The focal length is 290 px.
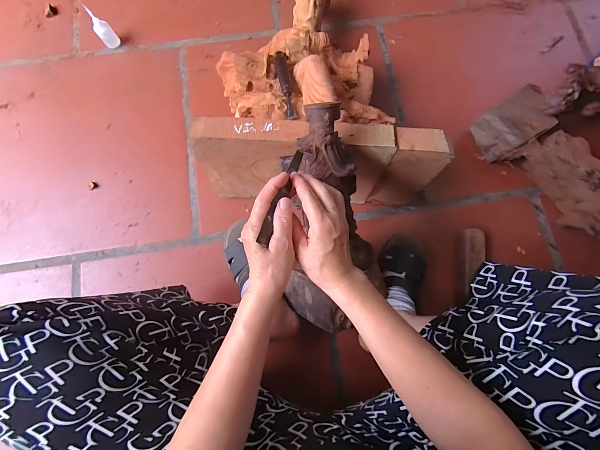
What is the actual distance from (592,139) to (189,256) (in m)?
1.045

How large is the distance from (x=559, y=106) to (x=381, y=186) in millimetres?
376

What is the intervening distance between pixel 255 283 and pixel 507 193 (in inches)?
25.44

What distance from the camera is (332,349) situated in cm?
59.6

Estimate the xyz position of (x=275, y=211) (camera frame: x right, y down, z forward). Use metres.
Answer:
(-0.029, -0.016, 0.344)

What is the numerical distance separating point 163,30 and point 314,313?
818mm

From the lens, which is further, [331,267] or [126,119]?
[126,119]

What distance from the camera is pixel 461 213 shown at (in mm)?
656

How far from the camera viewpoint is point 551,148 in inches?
23.63

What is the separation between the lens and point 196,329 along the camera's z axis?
1.395ft

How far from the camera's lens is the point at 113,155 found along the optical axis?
2.247 feet

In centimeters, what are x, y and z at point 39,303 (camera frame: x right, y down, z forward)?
(-32.6, 9.8, 36.4)

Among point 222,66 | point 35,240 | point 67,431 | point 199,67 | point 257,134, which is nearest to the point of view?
point 67,431

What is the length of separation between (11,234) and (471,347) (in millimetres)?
909

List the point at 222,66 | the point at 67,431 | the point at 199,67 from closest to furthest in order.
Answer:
the point at 67,431 → the point at 222,66 → the point at 199,67

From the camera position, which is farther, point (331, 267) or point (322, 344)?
point (322, 344)

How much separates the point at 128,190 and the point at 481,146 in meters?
0.830

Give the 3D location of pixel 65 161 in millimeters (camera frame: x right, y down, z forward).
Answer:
(-542, -146, 672)

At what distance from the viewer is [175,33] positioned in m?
0.781

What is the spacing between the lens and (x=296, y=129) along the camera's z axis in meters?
0.454

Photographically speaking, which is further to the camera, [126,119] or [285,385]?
[126,119]

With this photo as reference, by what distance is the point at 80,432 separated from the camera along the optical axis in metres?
0.305

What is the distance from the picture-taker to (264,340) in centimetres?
33.5
